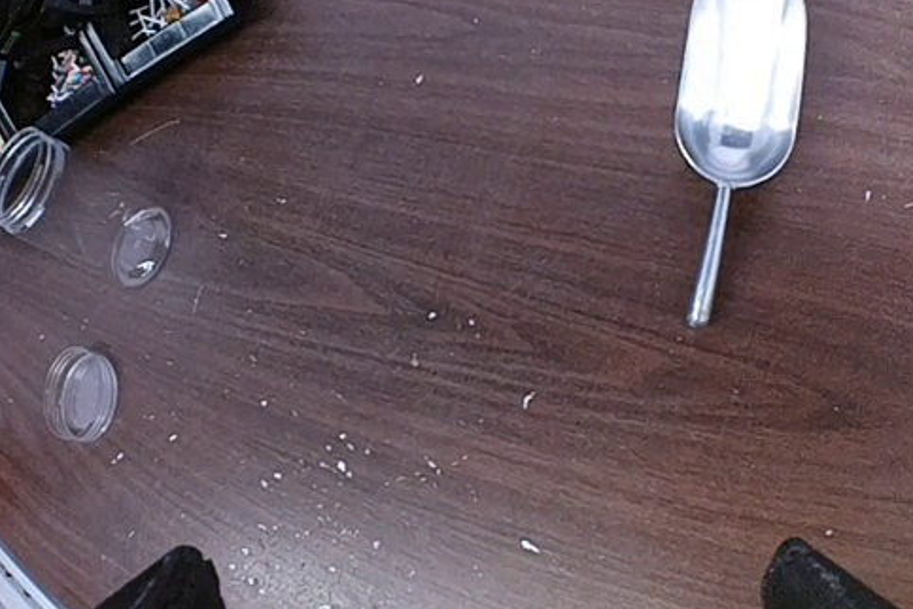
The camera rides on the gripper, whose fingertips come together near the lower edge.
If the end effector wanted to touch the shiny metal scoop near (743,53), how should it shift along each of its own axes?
Right by 12.0 cm, up by 6.0 cm, forward by 22.1 cm
